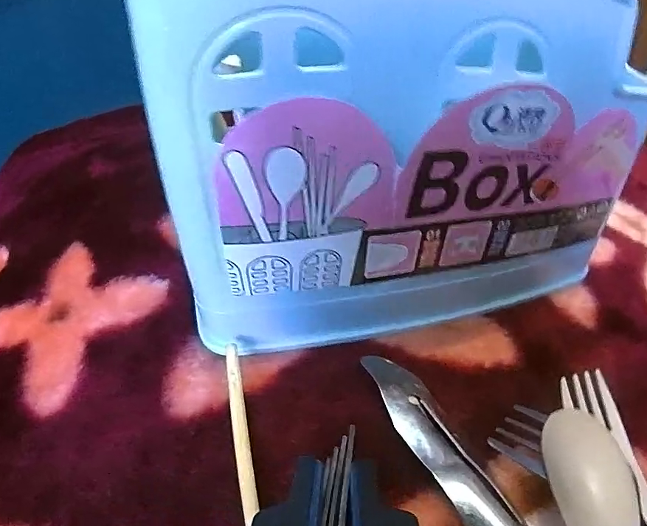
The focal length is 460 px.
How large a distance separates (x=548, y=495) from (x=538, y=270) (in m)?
0.099

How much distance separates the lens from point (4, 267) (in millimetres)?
211

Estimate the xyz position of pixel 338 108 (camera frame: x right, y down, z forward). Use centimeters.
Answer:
(0.3, -4.0, 11.2)

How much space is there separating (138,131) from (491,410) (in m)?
0.306

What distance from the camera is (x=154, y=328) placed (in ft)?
0.582

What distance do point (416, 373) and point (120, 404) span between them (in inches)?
4.29

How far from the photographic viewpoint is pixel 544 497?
0.116m

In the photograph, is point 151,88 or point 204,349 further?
point 204,349

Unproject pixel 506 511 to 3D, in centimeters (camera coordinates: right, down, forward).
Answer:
(5.3, 6.9, 10.9)

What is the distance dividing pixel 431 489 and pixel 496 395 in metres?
0.046

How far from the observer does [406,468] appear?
12.7 centimetres

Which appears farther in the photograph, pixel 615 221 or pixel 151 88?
pixel 615 221

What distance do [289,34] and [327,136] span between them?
0.098 feet

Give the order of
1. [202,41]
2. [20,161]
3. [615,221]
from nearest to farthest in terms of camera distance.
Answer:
[202,41] → [615,221] → [20,161]

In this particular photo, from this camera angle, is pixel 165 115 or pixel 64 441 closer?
pixel 165 115

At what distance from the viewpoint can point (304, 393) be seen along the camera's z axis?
0.499 ft

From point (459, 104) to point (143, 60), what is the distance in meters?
0.081

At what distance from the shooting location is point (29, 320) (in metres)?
0.181

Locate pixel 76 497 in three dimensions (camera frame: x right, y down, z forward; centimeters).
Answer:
(-8.1, 7.1, 11.7)

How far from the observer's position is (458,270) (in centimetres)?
16.6

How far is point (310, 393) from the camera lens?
0.152 metres

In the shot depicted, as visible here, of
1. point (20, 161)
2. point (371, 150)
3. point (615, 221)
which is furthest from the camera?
point (20, 161)

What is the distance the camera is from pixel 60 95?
0.596 m
